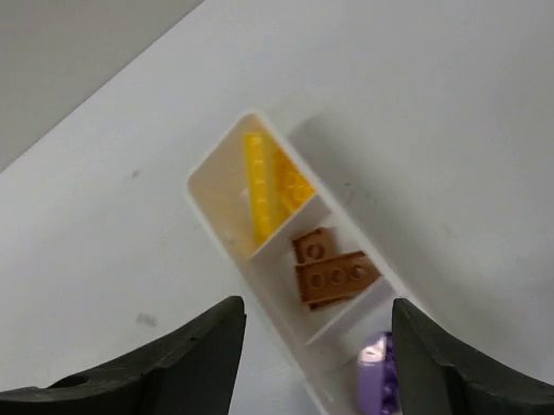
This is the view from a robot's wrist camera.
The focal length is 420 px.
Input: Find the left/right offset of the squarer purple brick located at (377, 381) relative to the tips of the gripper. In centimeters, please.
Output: Right by 3.6 cm
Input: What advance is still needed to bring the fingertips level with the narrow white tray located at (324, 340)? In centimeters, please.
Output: Approx. 7.6 cm
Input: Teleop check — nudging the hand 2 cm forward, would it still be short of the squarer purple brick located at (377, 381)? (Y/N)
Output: Y
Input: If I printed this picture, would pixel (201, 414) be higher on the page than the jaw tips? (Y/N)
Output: N
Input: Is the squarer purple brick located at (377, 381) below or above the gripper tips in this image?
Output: Below
